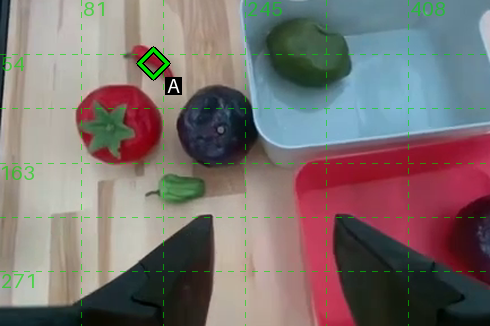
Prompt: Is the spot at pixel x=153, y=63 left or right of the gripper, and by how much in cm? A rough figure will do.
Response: Relative to the jaws, the side-to-side position of the spot at pixel x=153, y=63 is 10 centimetres left.

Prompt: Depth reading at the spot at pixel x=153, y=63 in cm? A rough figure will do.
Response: The z-distance from the camera to the spot at pixel x=153, y=63 is 35 centimetres.

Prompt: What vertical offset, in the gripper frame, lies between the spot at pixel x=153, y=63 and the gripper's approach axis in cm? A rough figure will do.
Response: The tool-frame vertical offset from the gripper line to the spot at pixel x=153, y=63 comes out to 3 centimetres up.

